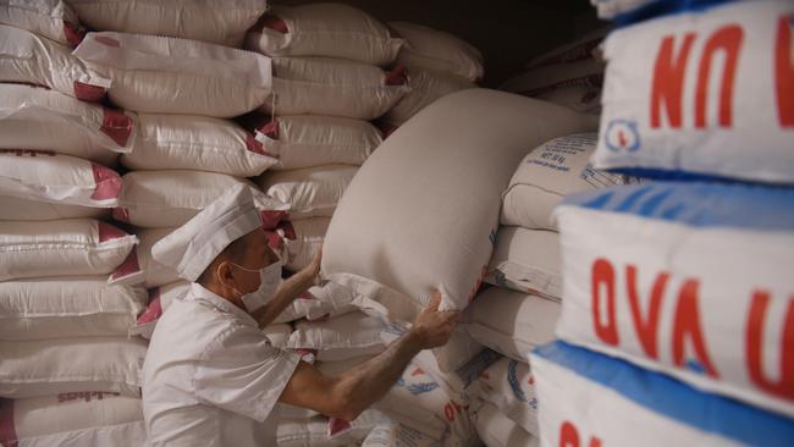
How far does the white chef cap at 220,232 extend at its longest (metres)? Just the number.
0.32

